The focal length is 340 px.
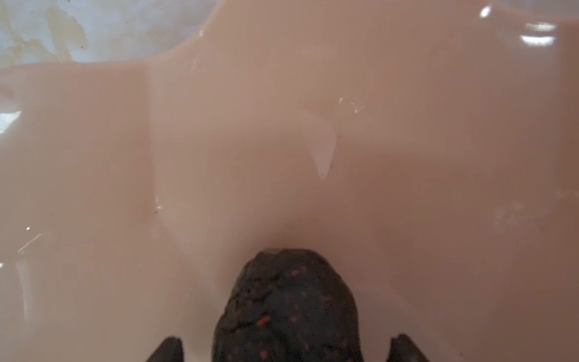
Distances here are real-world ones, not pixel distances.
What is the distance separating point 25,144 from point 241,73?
59 millimetres

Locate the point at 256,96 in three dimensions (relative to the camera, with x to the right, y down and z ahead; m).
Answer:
(-0.010, -0.023, 0.097)

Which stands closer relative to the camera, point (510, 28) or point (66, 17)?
point (510, 28)

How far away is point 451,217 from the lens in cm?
11.2

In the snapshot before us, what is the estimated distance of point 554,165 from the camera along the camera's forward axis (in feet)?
0.306

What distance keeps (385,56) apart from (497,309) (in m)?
0.085

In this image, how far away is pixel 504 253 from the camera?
0.109 meters

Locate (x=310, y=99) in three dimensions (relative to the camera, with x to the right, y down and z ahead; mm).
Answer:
(6, -23, 99)

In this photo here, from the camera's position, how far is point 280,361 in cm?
7.4

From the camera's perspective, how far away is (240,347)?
0.078m

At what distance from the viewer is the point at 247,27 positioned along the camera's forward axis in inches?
3.34

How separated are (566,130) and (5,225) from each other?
0.493ft

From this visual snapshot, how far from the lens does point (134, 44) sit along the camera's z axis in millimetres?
149

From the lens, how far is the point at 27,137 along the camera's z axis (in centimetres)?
8.5

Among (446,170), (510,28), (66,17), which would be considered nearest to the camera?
(510,28)

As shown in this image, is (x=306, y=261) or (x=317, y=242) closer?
(x=306, y=261)

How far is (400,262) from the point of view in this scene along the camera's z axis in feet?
0.394

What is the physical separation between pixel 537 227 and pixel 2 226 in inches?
6.01

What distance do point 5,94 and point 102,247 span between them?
5.0 centimetres

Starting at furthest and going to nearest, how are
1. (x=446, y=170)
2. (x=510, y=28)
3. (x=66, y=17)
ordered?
(x=66, y=17) > (x=446, y=170) > (x=510, y=28)

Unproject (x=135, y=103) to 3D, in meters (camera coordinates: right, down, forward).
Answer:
(-0.043, -0.020, 0.092)

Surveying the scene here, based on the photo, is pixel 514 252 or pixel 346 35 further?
pixel 514 252

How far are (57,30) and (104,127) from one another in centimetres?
10.1
